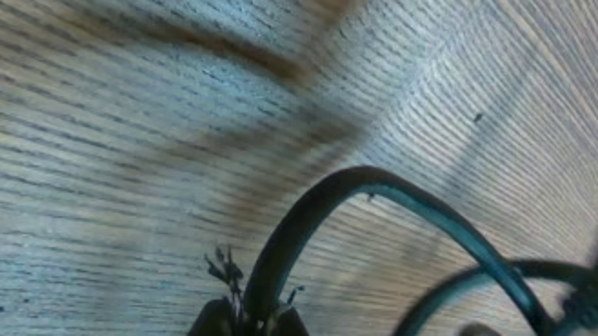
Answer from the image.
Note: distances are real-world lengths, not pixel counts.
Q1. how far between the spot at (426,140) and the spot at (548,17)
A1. 4.8 cm

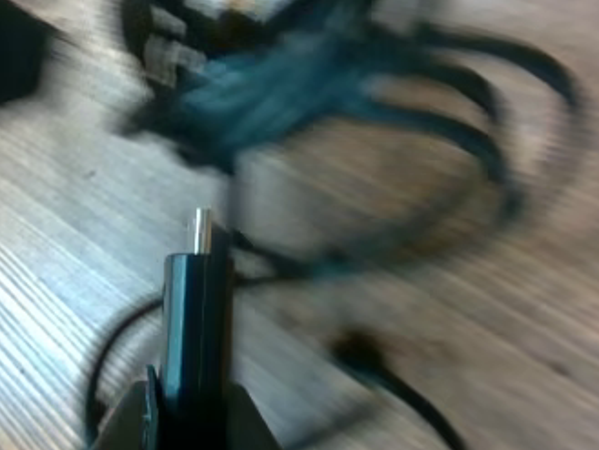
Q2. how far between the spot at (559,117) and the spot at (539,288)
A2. 5.6 cm

